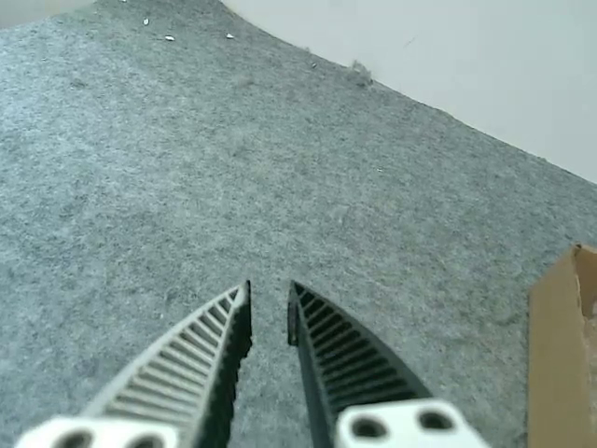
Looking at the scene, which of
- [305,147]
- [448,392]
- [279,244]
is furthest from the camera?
[305,147]

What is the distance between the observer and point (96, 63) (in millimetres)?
403

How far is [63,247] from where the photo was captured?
254 millimetres

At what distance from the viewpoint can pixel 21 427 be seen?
7.31 inches

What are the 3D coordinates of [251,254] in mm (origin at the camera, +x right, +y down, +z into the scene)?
(-30, 18, 277)

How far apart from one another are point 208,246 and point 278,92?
8.51 inches

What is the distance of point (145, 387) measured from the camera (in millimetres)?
88

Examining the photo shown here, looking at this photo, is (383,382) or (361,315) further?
(361,315)

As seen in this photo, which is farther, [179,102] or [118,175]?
[179,102]

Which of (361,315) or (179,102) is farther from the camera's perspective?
(179,102)

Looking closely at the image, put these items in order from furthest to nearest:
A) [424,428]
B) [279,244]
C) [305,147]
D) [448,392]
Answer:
[305,147] > [279,244] > [448,392] > [424,428]

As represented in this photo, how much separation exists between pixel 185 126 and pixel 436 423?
33.2 cm

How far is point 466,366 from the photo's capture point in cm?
25.0

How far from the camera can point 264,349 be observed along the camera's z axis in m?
0.233

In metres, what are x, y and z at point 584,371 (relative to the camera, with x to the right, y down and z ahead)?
(0.139, 0.070, 0.204)

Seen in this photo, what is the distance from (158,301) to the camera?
24.1 centimetres

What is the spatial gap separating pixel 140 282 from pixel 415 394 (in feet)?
0.657

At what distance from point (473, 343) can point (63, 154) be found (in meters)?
0.310

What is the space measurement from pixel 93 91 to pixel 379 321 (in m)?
0.311

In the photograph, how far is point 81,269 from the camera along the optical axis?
0.808 feet

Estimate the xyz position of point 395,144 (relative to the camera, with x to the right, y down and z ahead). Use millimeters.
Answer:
(94, -79, 401)

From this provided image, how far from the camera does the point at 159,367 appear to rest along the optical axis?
0.310ft

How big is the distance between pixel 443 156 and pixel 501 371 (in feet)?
0.705
